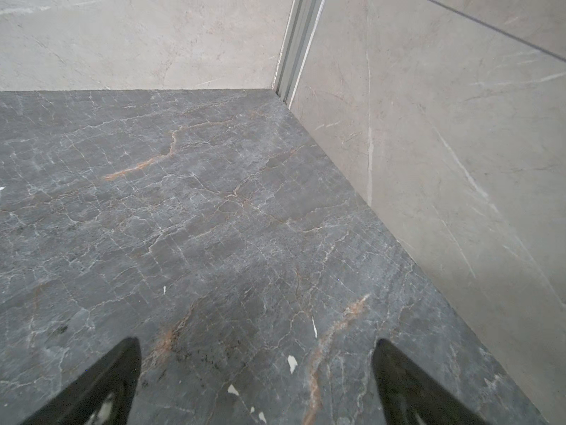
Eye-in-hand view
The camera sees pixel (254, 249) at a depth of 23.4 centimetres.
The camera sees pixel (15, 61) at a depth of 25.9 centimetres.
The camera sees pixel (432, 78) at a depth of 29.8 centimetres.
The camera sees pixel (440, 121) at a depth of 30.2 centimetres.
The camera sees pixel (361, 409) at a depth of 18.1 centimetres.
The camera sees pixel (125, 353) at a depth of 8.3 centimetres.
